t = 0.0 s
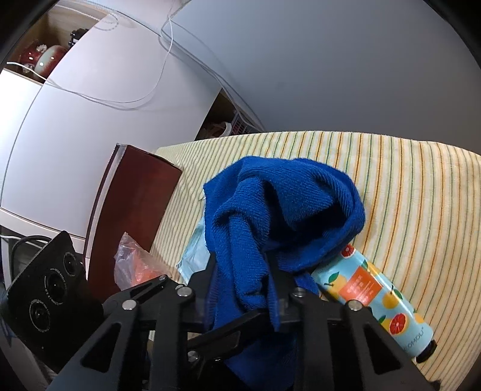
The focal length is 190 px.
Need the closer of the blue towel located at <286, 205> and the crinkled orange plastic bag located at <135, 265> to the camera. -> the blue towel
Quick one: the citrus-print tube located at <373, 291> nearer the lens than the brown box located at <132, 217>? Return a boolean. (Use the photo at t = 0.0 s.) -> true
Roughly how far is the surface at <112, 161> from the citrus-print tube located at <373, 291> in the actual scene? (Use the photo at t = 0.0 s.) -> 19.1 in
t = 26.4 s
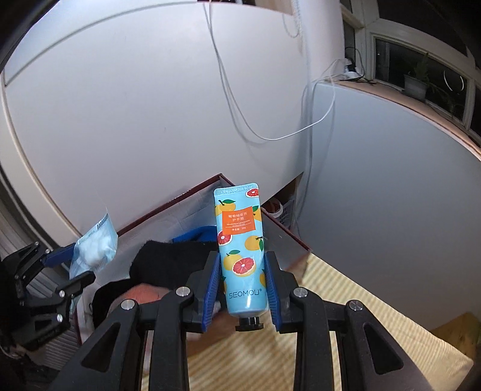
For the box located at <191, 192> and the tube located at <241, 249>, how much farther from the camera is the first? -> 6.3 in
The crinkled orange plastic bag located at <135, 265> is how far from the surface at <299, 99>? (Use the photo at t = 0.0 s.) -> 24.3 in
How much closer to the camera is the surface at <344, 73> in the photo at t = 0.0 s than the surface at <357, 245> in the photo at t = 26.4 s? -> 10.5 in
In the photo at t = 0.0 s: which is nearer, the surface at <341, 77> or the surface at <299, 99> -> the surface at <341, 77>
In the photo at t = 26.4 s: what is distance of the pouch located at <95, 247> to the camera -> 5.8 in
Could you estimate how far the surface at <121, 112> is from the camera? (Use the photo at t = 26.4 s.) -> 7.2 in
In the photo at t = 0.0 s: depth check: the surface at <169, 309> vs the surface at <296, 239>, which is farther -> the surface at <296, 239>
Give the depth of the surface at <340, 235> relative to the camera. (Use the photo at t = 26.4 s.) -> 25.3 in
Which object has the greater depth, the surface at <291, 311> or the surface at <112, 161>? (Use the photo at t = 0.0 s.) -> the surface at <112, 161>
